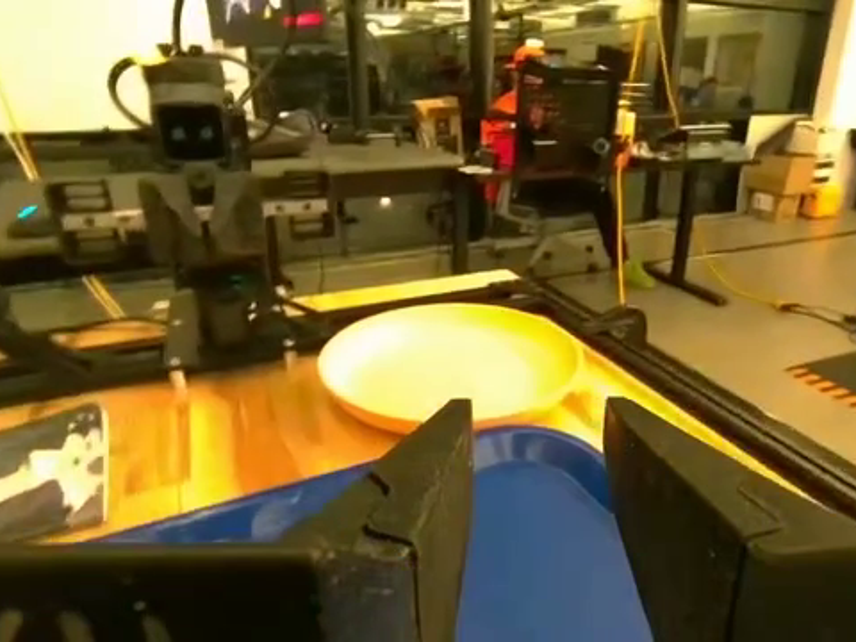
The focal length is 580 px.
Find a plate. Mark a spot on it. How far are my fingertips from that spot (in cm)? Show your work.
Where the fingertips would meet: at (547, 419), depth ≈ 10.9 cm
Plate: at (421, 355), depth ≈ 61.9 cm
Forward = object depth − fingertip depth = 61.9 − 10.9 = 51.0 cm
Right of the fingertips ≈ -8.5 cm
Down from the fingertips ≈ 1.9 cm
Distance = √(forward² + right² + down²) = √(51.0² + (-8.5)² + 1.9²) = 51.7 cm
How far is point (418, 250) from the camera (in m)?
3.662
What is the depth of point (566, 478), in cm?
43.3
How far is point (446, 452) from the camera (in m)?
0.080
